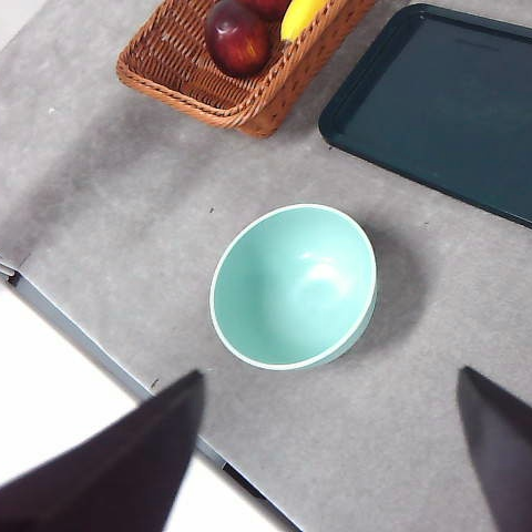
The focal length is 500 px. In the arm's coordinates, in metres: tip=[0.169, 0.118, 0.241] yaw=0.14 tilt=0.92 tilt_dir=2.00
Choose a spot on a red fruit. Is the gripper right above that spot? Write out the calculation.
Red fruit: at (236, 33)
Spot straight below the gripper: (455, 477)
Offset right in the picture ≈ -0.152 m
Offset up in the picture ≈ 0.382 m
Picture right, in the arm's axes = (cos(yaw), sin(yaw)) = (cos(0.14), sin(0.14)) = (0.990, 0.140)
Picture up, in the arm's axes = (-sin(yaw), cos(yaw)) = (-0.140, 0.990)
Move = offset right * picture right + offset up * picture up = -0.152 * (0.990, 0.140) + 0.382 * (-0.140, 0.990) = (-0.204, 0.357) m
Target = tip + move = (0.169, 0.118) + (-0.204, 0.357) = (-0.035, 0.475) m
Length of the move = sqrt((-0.204)^2 + 0.357^2) = 0.411 m
Lined up (within 0.02 m)? 0.411 >= 0.02, so no
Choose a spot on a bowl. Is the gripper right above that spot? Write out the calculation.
Bowl: at (293, 287)
Spot straight below the gripper: (455, 477)
Offset right in the picture ≈ -0.107 m
Offset up in the picture ≈ 0.136 m
Picture right, in the arm's axes = (cos(yaw), sin(yaw)) = (cos(0.14), sin(0.14)) = (0.990, 0.140)
Picture up, in the arm's axes = (-sin(yaw), cos(yaw)) = (-0.140, 0.990)
Move = offset right * picture right + offset up * picture up = -0.107 * (0.990, 0.140) + 0.136 * (-0.140, 0.990) = (-0.125, 0.120) m
Target = tip + move = (0.169, 0.118) + (-0.125, 0.120) = (0.044, 0.238) m
Length of the move = sqrt((-0.125)^2 + 0.120^2) = 0.173 m
Lined up (within 0.02 m)? 0.173 >= 0.02, so no
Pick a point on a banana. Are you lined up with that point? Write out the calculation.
Banana: at (297, 19)
Spot straight below the gripper: (455, 477)
Offset right in the picture ≈ -0.091 m
Offset up in the picture ≈ 0.378 m
Picture right, in the arm's axes = (cos(yaw), sin(yaw)) = (cos(0.14), sin(0.14)) = (0.990, 0.140)
Picture up, in the arm's axes = (-sin(yaw), cos(yaw)) = (-0.140, 0.990)
Move = offset right * picture right + offset up * picture up = -0.091 * (0.990, 0.140) + 0.378 * (-0.140, 0.990) = (-0.143, 0.361) m
Target = tip + move = (0.169, 0.118) + (-0.143, 0.361) = (0.026, 0.479) m
Length of the move = sqrt((-0.143)^2 + 0.361^2) = 0.388 m
Lined up (within 0.02 m)? 0.388 >= 0.02, so no
